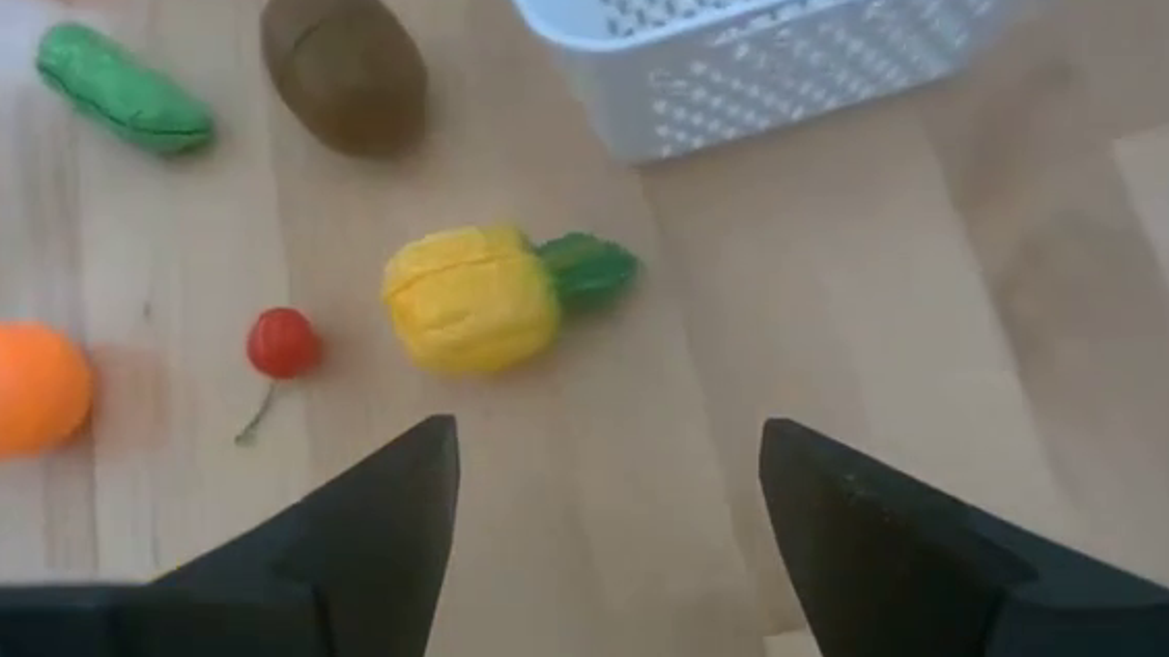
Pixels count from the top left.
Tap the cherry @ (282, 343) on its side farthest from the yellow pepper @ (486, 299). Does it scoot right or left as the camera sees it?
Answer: Right
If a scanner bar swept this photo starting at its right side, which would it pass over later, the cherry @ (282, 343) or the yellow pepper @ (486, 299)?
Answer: The cherry
